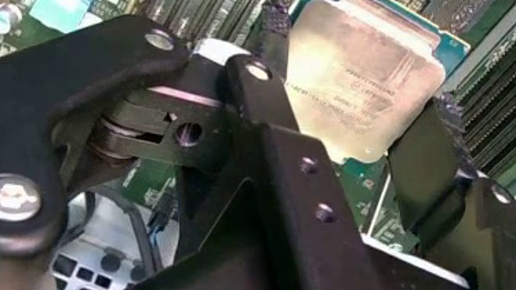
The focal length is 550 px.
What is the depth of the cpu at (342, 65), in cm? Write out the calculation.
Physical span: about 4.2 cm
Opposite edges: (289, 32), (418, 112)
Span in the image = sqrt((418 - 289)^2 + (112 - 32)^2) = 152 px
Depth = focal length * physical span / span in the image = 550 * 4.2 / 152 = 15.2 cm
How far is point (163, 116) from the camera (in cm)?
10.1
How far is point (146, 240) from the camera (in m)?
0.231
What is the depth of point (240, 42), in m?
0.201
